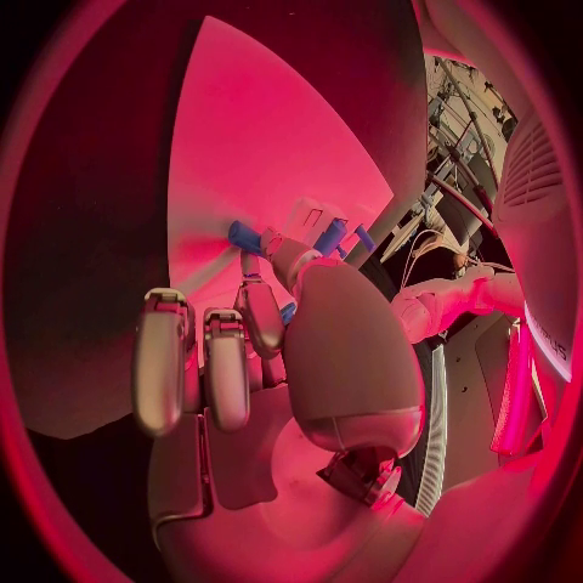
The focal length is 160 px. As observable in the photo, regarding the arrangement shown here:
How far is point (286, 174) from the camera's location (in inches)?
4.23

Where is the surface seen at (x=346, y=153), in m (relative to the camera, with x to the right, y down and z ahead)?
(0.055, -0.101, 0.124)

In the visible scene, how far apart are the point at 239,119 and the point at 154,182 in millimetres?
50

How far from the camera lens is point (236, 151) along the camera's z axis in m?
0.07

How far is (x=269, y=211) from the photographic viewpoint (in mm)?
126

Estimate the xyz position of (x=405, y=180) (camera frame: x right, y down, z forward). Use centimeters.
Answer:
(26.0, -19.5, 27.3)

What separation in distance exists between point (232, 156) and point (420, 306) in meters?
0.40

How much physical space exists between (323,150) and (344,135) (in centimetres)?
2.3

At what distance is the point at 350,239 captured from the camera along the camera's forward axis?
29.4 centimetres

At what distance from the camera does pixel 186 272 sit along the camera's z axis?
0.373 ft

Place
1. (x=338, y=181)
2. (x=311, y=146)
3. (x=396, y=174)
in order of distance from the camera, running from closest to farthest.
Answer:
(x=311, y=146), (x=338, y=181), (x=396, y=174)

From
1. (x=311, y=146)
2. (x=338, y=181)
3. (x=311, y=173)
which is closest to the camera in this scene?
(x=311, y=146)

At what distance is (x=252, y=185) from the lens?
9.8 centimetres

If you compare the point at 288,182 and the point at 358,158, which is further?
the point at 358,158

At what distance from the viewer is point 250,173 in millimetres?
91

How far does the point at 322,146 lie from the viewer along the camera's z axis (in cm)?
10.5

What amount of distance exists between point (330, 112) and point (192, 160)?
94 millimetres

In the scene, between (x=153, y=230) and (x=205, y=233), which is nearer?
(x=153, y=230)

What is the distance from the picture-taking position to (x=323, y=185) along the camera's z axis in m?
0.14

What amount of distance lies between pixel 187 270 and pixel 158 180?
63 mm

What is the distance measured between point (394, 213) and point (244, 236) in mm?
491

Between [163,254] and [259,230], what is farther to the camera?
[259,230]

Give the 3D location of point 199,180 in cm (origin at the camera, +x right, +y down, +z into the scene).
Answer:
(-4.7, -4.8, 7.4)
